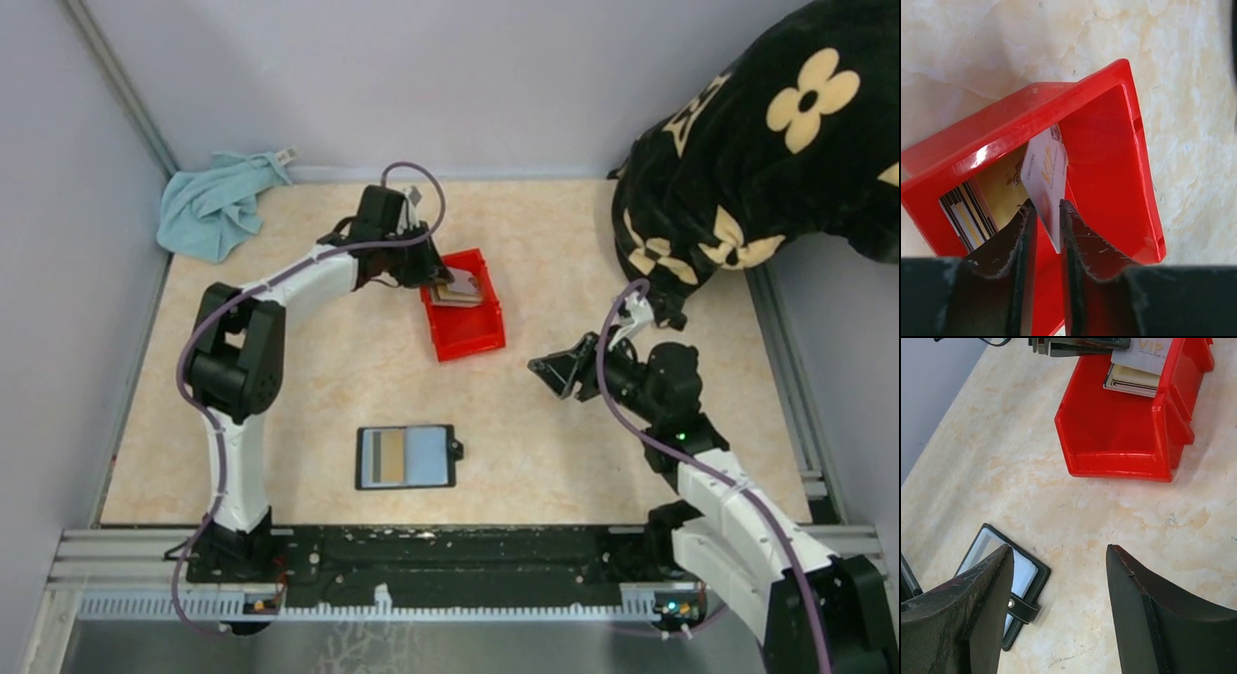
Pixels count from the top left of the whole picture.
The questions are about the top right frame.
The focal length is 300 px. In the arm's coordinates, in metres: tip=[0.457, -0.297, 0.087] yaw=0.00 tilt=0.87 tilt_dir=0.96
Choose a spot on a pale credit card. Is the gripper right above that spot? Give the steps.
Pale credit card: at (1047, 168)
Where the gripper would land: (990, 180)
Gap right in the image ≈ 0.000 m
Gap up in the image ≈ 0.019 m
Image right, in the arm's axes = (cos(yaw), sin(yaw)) = (cos(0.00), sin(0.00)) = (1.000, 0.000)
Image up, in the arm's axes = (-sin(yaw), cos(yaw)) = (0.000, 1.000)
Move = gap right * image right + gap up * image up = 0.000 * (1.000, 0.000) + 0.019 * (0.000, 1.000) = (0.000, 0.019) m
Target = tip + move = (0.457, -0.297) + (0.000, 0.019) = (0.457, -0.278) m
Length of the move = sqrt(0.000^2 + 0.019^2) = 0.019 m
Lined up (within 0.02 m)? 0.019 < 0.02, so yes
